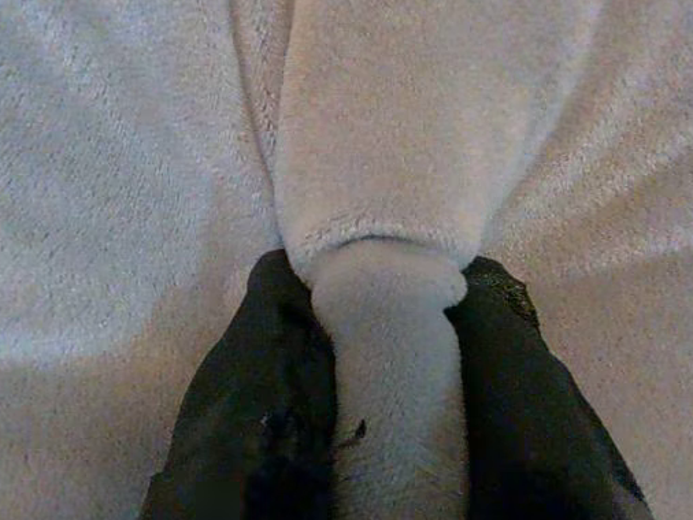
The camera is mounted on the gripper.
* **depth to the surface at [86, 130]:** 8.2 cm.
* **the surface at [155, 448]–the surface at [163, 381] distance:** 1.0 cm.
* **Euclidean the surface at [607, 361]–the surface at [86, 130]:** 9.1 cm.
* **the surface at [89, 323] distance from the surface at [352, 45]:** 6.0 cm.
